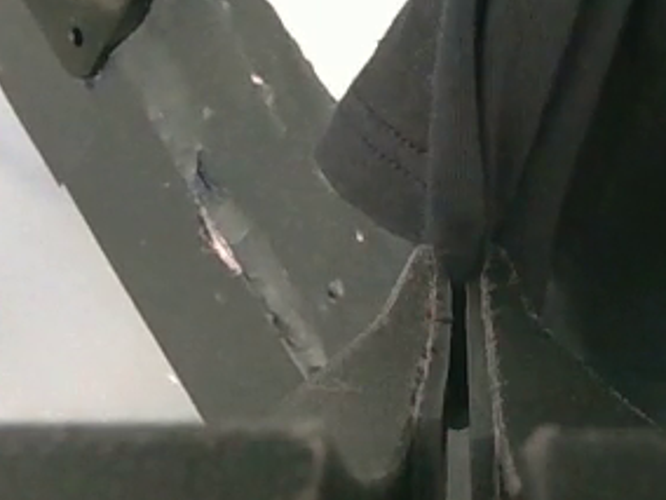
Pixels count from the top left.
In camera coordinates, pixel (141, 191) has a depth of 293 mm.
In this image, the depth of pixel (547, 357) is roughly 96 mm.
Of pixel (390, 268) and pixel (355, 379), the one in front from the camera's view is pixel (355, 379).
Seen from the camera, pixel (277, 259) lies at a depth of 257 mm.
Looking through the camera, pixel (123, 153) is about 294 mm away.
